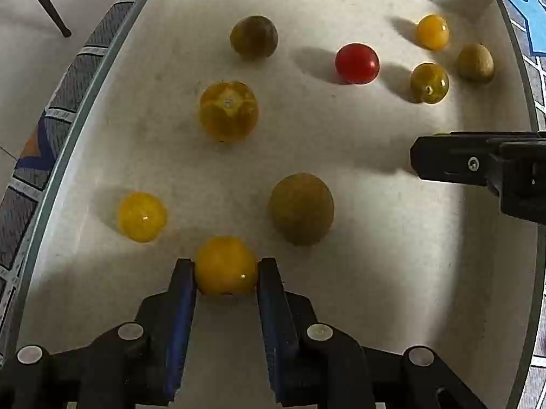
(1) the brownish-green fruit at [300, 199] how wide
Solution: Somewhere near 2.4cm.
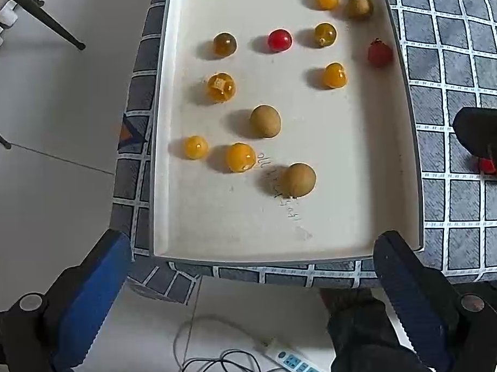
(2) the olive-yellow fruit at [297, 181] how wide
Solution: Somewhere near 2.7cm.
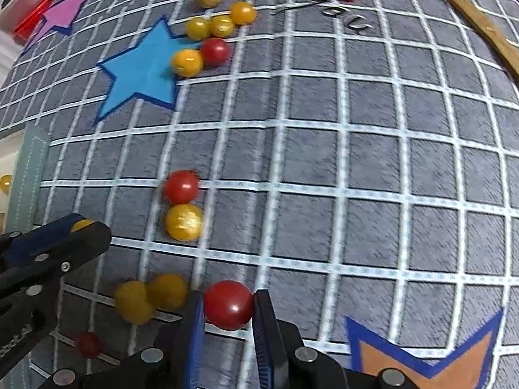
(3) the red tomato at [182, 184] how wide
Solution: Somewhere near 2.2cm.
